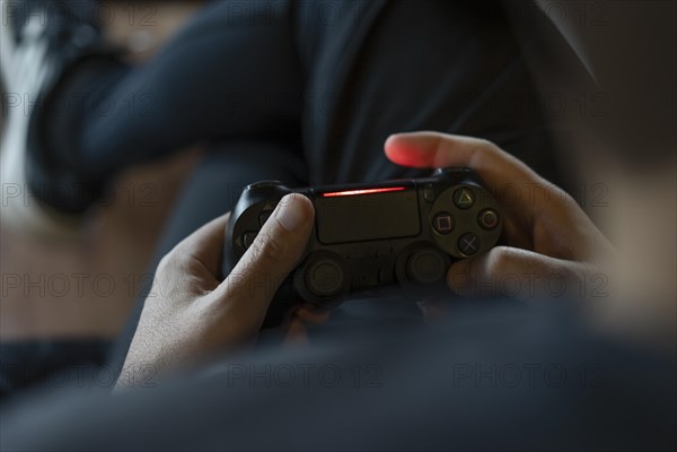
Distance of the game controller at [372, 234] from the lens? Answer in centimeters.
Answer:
About 60.6 centimeters.
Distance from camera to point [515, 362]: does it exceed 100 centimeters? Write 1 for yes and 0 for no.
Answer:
0
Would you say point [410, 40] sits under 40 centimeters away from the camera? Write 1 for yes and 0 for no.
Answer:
0
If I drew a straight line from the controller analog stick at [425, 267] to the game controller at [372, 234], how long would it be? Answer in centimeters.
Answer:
About 3.5 centimeters.
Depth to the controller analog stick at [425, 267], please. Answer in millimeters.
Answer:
About 609 millimeters.
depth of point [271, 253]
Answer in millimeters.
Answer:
About 579 millimeters.
